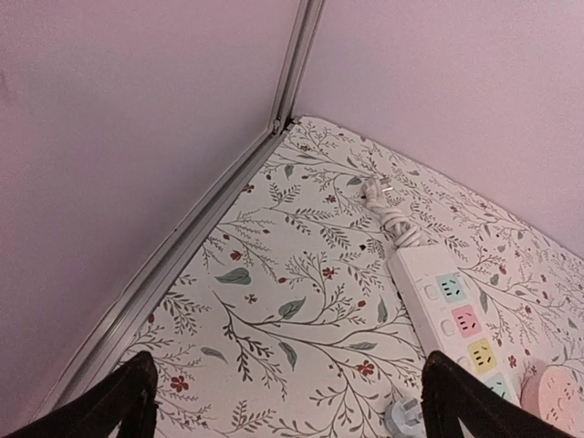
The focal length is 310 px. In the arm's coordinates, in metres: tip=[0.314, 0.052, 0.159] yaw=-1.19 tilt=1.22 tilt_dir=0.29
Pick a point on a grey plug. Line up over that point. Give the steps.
Grey plug: at (406, 414)
Spot straight below the gripper: (241, 422)
Error right in the image ≈ 0.135 m
Error up in the image ≈ 0.002 m
Image right, in the arm's axes = (cos(yaw), sin(yaw)) = (cos(-1.19), sin(-1.19)) = (0.372, -0.928)
Image up, in the arm's axes = (-sin(yaw), cos(yaw)) = (0.928, 0.372)
Move = error right × image right + error up × image up = 0.135 × (0.372, -0.928) + 0.002 × (0.928, 0.372) = (0.052, -0.125) m
New position = tip + move = (0.314, 0.052) + (0.052, -0.125) = (0.366, -0.073) m
Length of the move = √(0.052² + (-0.125)²) = 0.135 m
Lined up to begin with (within 0.02 m)? 0.135 ≥ 0.02, so no
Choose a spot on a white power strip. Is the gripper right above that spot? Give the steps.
White power strip: at (453, 310)
Spot straight below the gripper: (241, 422)
Error right in the image ≈ 0.207 m
Error up in the image ≈ 0.102 m
Image right, in the arm's axes = (cos(yaw), sin(yaw)) = (cos(-1.19), sin(-1.19)) = (0.372, -0.928)
Image up, in the arm's axes = (-sin(yaw), cos(yaw)) = (0.928, 0.372)
Move = error right × image right + error up × image up = 0.207 × (0.372, -0.928) + 0.102 × (0.928, 0.372) = (0.172, -0.154) m
New position = tip + move = (0.314, 0.052) + (0.172, -0.154) = (0.486, -0.102) m
Length of the move = √(0.172² + (-0.154)²) = 0.231 m
Lined up (within 0.02 m)? 0.231 ≥ 0.02, so no
